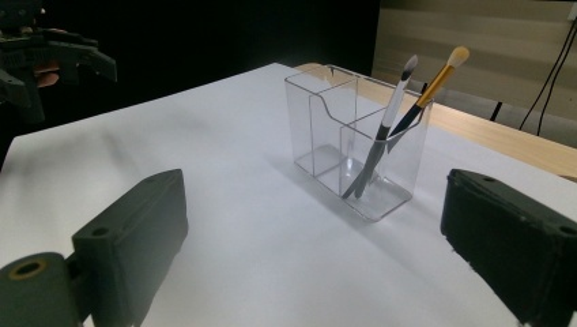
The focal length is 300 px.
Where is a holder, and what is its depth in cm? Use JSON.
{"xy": [323, 106], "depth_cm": 25.0}
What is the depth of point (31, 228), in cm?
29.9
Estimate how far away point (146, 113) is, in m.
0.508
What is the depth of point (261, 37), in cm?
102.8
